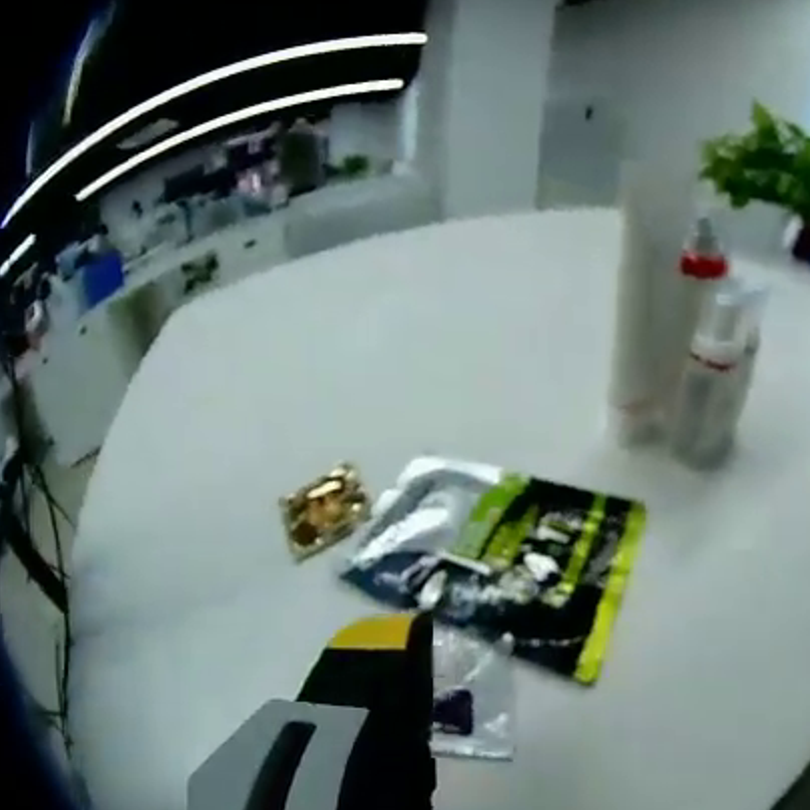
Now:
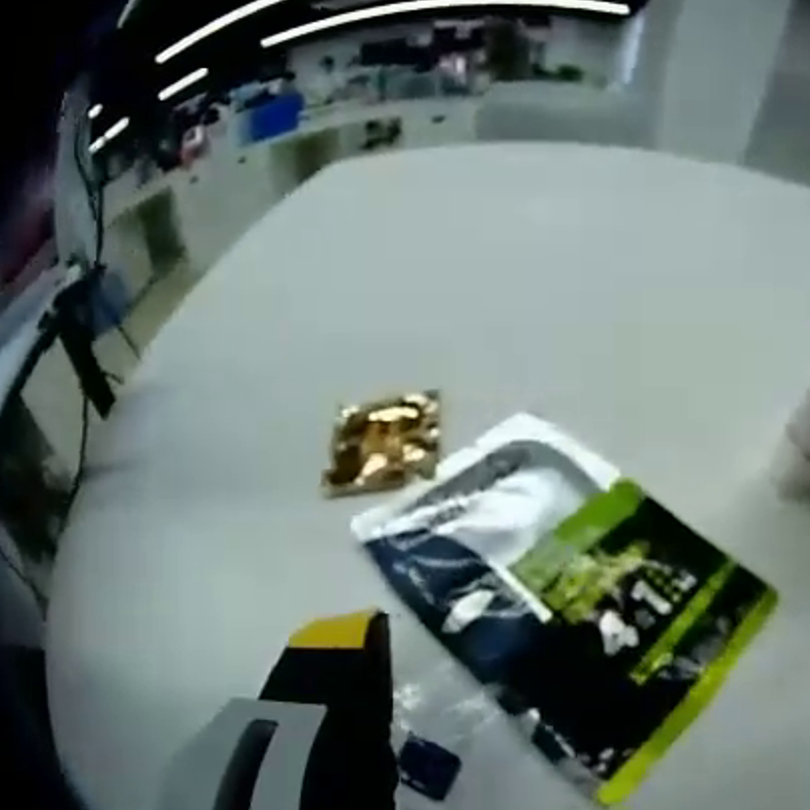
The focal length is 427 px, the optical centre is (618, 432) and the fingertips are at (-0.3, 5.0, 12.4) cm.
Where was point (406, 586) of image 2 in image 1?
[382, 591]
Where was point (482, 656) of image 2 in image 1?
[455, 613]
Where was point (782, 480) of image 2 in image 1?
[621, 433]
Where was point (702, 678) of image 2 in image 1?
[612, 571]
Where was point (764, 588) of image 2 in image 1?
[632, 503]
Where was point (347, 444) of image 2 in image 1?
[297, 521]
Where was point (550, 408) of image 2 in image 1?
[437, 445]
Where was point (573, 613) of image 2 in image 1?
[504, 563]
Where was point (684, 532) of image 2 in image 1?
[561, 489]
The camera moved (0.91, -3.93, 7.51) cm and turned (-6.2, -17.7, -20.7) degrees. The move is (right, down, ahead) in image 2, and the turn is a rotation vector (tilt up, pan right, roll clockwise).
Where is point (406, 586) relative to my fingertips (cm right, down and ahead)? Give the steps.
In image 1: (382, 591)
Lens distortion: too large to triangulate
Estimated depth ~ 15.1 cm
Right of the camera ~ -8.7 cm
Down from the camera ~ 6.3 cm
Offset = (right, down, depth) - fingertips = (-8.7, 6.3, 15.1) - (-0.3, 5.0, 12.4) = (-8.4, 1.3, 2.7) cm
Between the fingers? no
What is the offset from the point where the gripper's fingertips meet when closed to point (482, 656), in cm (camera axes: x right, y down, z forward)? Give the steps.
In image 1: (455, 613)
Lens distortion: too large to triangulate
Estimated depth ~ 13.9 cm
Right of the camera ~ -5.1 cm
Down from the camera ~ 8.4 cm
Offset = (right, down, depth) - fingertips = (-5.1, 8.4, 13.9) - (-0.3, 5.0, 12.4) = (-4.8, 3.4, 1.5) cm
Between the fingers? no
